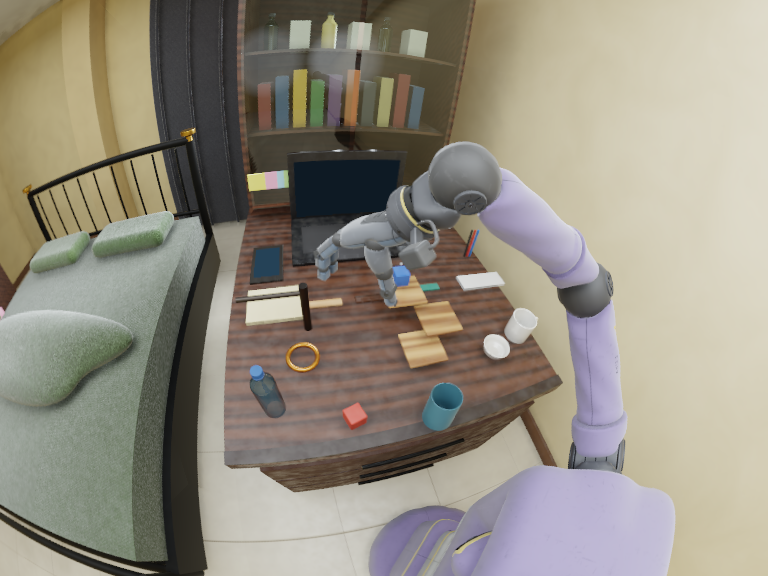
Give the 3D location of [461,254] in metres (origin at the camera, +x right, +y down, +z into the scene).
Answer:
(0.379, -0.164, 1.375)

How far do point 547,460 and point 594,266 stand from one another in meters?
1.553

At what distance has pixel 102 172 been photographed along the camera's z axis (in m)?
1.698

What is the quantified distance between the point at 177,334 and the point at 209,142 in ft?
6.016

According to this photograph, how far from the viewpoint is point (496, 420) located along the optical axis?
3.000 feet

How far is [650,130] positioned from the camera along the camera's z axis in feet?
2.037

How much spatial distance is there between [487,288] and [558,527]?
104.5 cm

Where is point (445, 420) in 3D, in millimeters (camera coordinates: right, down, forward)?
(162, 349, 697)

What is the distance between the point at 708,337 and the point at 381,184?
1.581m

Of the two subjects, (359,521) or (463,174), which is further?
(359,521)

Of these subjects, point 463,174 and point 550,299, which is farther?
point 550,299

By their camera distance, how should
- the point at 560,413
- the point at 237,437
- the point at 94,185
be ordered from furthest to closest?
the point at 94,185
the point at 560,413
the point at 237,437

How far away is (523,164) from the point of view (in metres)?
1.357

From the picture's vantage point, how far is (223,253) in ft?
7.774

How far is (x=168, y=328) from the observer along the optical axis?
119.1 cm

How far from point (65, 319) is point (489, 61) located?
281.0 cm

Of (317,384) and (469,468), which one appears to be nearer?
(317,384)

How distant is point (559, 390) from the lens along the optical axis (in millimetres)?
1265

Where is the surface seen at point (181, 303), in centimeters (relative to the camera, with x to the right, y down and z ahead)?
(-117.5, 9.0, 139.6)

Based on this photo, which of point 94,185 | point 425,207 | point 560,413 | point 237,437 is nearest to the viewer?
point 425,207

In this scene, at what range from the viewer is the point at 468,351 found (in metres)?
0.959

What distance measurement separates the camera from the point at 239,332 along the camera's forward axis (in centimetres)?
90.6

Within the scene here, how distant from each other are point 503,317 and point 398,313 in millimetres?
431
